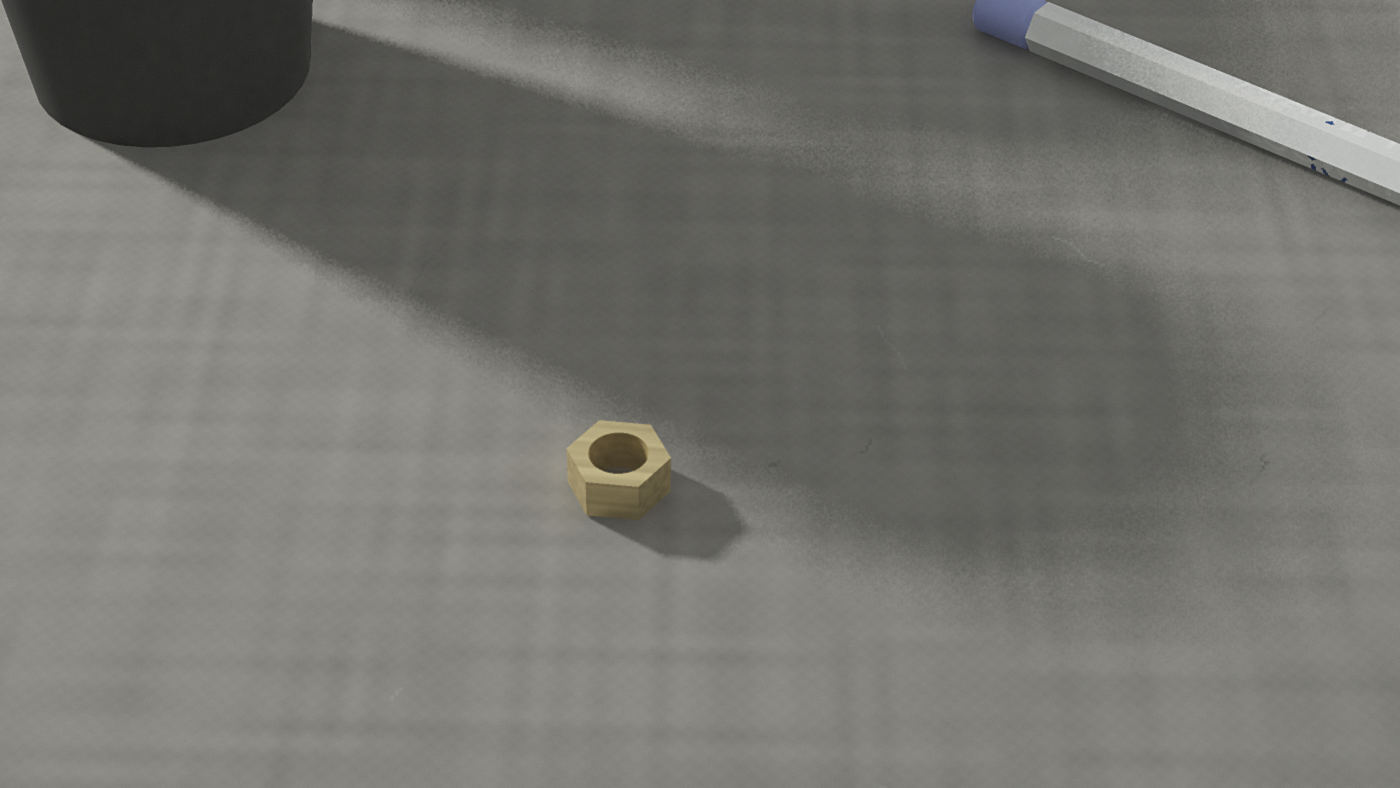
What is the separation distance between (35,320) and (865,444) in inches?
5.06

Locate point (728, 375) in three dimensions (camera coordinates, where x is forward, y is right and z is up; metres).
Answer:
(0.360, 0.004, 0.003)

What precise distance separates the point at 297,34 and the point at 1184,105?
5.93 inches

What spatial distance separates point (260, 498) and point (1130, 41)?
173 millimetres

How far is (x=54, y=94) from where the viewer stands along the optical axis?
0.40 metres

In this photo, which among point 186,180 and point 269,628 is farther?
point 186,180

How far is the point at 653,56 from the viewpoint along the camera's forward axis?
424 millimetres

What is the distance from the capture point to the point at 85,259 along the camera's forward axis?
37.9 cm

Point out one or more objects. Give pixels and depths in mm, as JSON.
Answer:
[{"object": "nut", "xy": [614, 453], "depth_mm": 343}]

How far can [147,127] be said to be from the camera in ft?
1.31

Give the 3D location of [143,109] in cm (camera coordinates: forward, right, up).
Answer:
(39.5, -9.2, 4.7)

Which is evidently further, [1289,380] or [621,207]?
[621,207]

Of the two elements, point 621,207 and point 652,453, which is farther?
point 621,207

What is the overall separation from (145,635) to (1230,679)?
144mm

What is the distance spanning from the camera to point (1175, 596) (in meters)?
0.33

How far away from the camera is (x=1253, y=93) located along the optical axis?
40.2cm

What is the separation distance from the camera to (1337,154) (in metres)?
0.39

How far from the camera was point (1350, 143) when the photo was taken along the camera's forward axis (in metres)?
0.39
